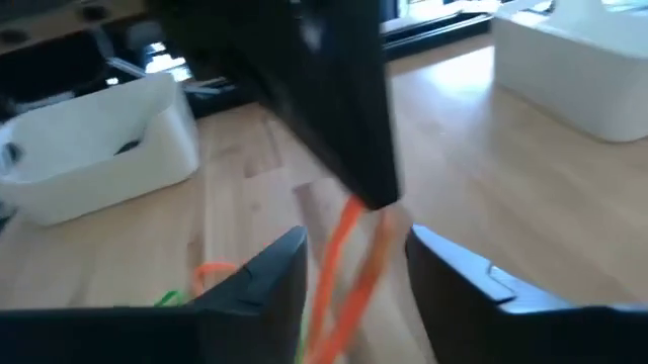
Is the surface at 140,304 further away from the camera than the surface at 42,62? yes
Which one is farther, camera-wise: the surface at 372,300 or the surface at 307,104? the surface at 372,300
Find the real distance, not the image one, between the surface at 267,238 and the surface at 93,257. roughly 6.7 inches
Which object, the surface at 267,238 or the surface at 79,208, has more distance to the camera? the surface at 79,208
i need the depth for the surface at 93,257 roughly 11.9 inches
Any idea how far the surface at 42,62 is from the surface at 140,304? roughly 8.0 inches
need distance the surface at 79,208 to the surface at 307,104 roughly 14.6 inches
